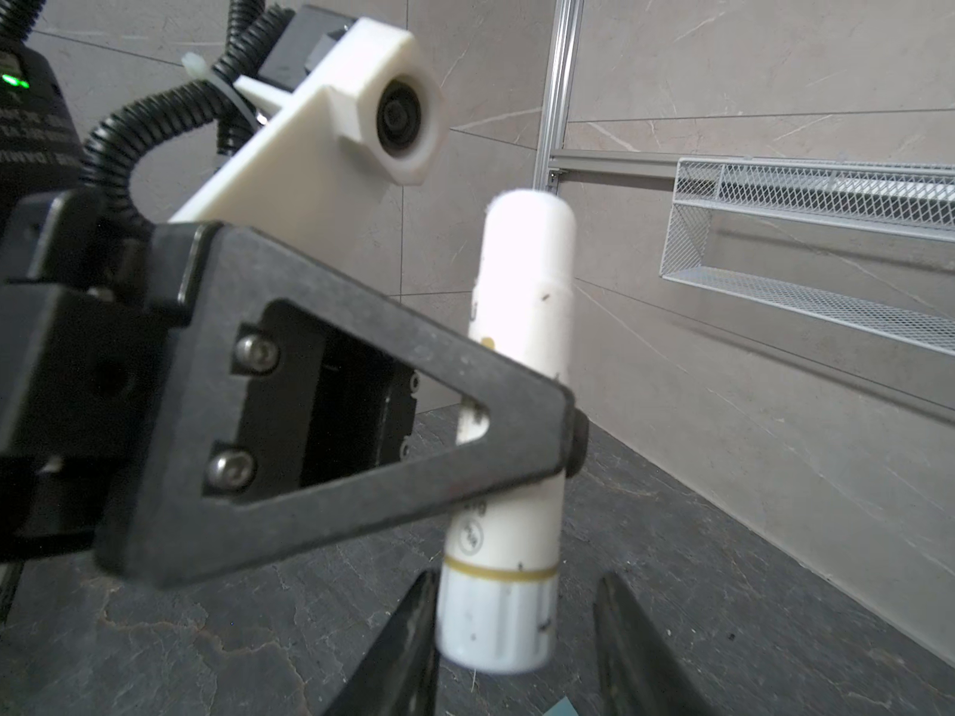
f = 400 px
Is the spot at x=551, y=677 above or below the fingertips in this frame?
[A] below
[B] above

[A]

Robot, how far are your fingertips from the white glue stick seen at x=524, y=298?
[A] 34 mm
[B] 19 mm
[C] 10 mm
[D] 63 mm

[D]

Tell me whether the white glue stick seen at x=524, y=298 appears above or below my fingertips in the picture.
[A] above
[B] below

[A]

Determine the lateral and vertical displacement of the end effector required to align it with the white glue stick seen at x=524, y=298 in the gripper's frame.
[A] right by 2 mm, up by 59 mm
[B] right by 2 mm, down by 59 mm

[A]

